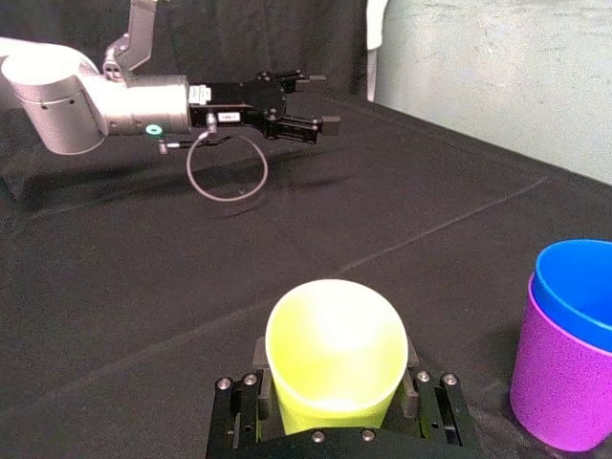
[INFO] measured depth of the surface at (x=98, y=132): 371mm
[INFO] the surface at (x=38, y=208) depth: 439mm
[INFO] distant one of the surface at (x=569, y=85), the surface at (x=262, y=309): the surface at (x=569, y=85)
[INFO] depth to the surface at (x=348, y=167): 491mm
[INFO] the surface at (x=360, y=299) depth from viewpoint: 175mm
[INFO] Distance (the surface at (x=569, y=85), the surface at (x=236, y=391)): 779mm
